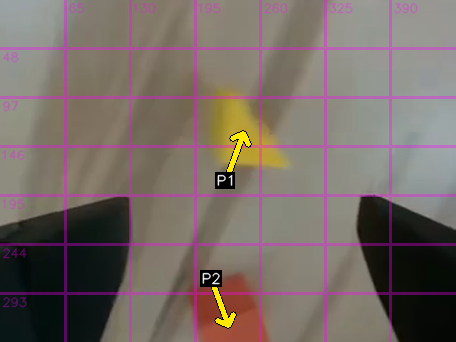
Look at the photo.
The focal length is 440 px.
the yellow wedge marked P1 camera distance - 6.9 in
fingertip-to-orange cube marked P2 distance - 4.2 in
